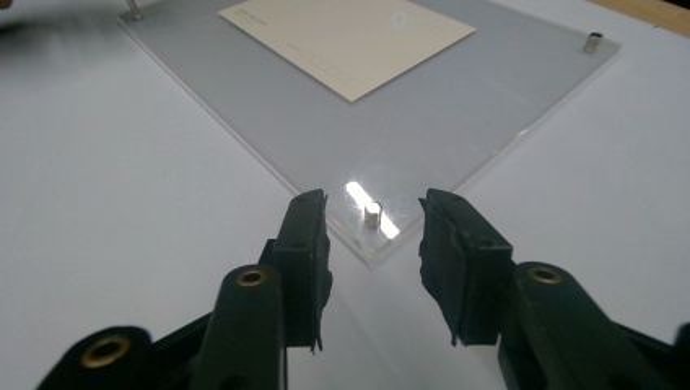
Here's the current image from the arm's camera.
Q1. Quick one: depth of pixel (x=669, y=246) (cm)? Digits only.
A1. 15.9

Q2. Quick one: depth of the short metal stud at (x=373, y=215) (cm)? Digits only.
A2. 17.1

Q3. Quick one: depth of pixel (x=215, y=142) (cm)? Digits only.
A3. 21.3

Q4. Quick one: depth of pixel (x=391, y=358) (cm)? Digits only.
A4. 13.5

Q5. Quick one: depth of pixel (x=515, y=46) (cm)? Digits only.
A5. 26.6

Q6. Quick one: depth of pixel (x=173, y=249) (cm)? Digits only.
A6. 16.8

